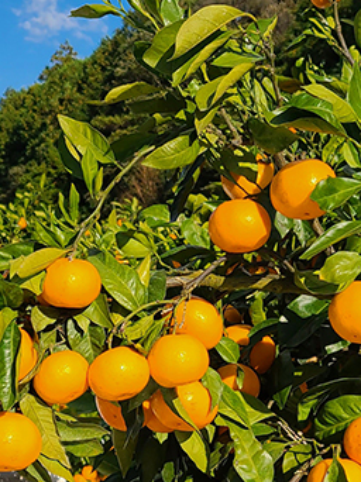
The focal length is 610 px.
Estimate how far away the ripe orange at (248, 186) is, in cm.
56.7
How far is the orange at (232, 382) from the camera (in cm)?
60.3
